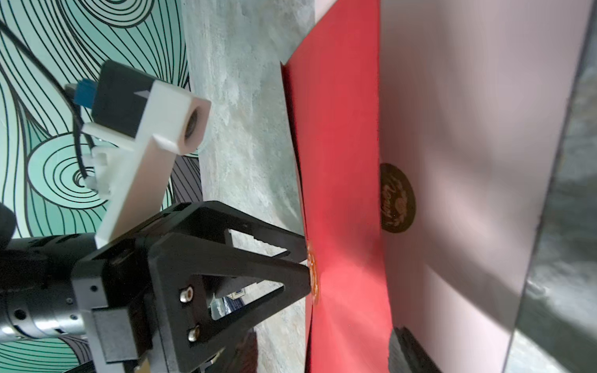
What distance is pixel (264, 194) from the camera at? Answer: 25.3 cm
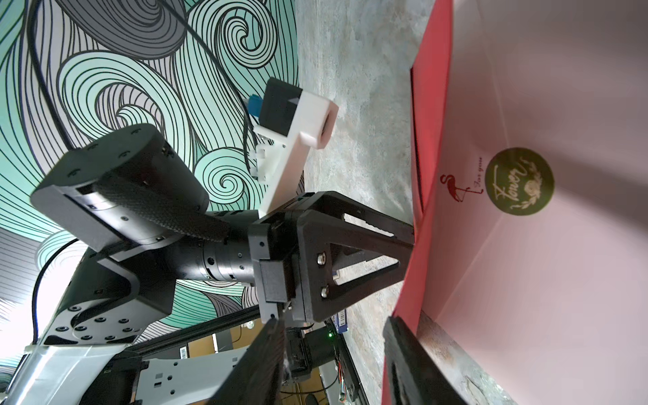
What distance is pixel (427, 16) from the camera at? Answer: 14.1 cm
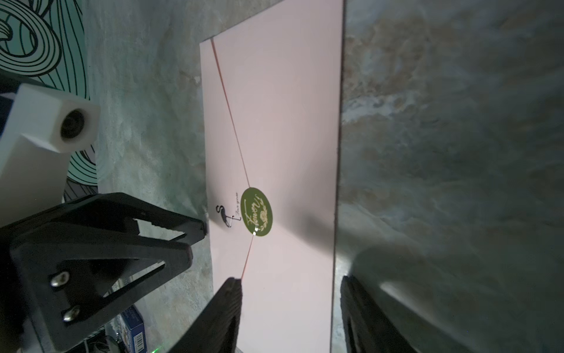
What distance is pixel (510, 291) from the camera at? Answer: 6.2 cm
